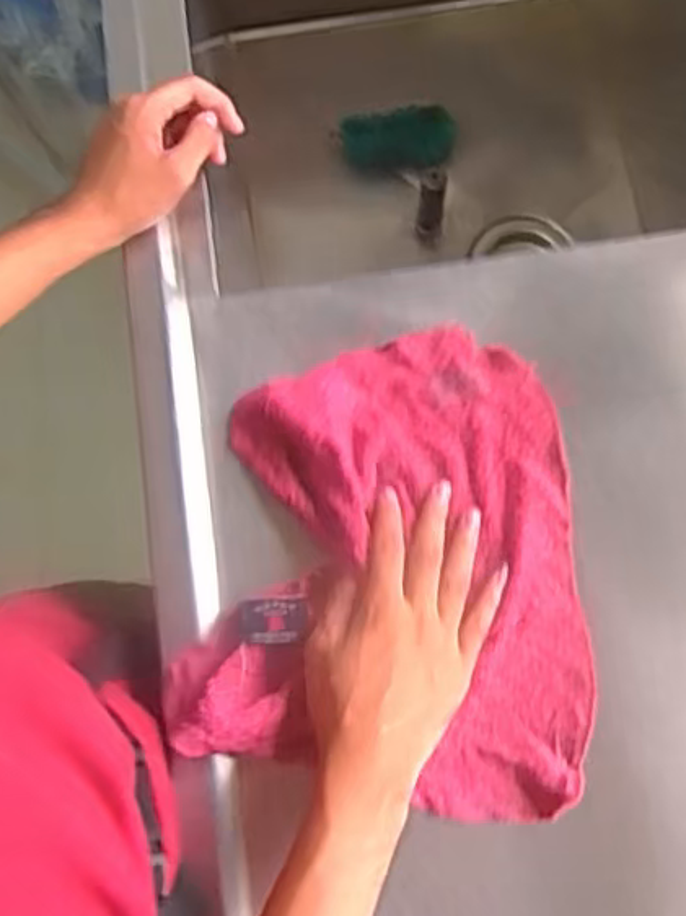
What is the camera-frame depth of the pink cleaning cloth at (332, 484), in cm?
56.4
